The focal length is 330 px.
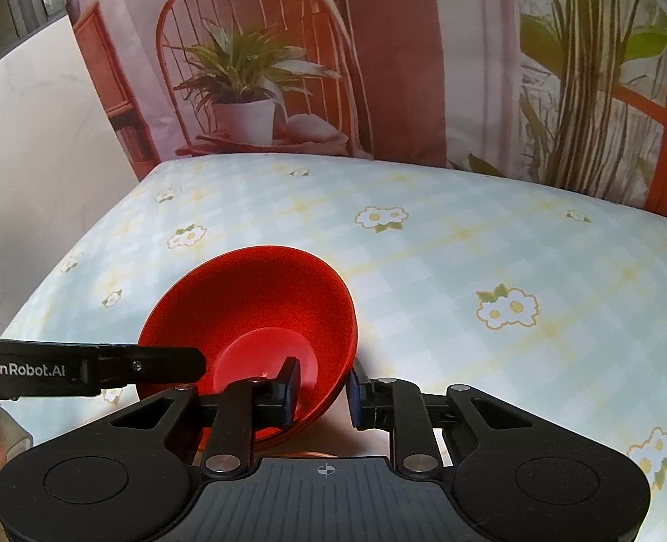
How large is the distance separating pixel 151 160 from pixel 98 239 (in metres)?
0.445

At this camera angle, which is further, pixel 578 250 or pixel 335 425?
pixel 578 250

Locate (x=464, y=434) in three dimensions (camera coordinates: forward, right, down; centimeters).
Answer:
(6.9, 3.1, 3.8)

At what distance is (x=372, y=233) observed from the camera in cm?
28.6

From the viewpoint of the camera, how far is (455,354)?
0.628 ft

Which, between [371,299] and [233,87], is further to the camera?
[233,87]

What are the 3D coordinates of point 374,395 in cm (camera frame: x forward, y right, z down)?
(9.7, 1.3, 3.8)

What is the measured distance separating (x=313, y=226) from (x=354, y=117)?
0.231 m

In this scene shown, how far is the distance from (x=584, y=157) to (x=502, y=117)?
11.3 centimetres

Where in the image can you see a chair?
[308,147]

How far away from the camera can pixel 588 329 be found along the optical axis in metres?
0.178

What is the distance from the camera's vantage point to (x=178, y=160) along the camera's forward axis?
0.529m

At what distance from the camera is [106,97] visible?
62.8 cm

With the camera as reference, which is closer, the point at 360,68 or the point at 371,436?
the point at 371,436

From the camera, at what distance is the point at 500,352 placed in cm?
18.5

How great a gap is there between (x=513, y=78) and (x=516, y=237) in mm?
202

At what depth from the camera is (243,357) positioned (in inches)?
6.97

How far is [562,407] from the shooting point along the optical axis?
0.149 meters
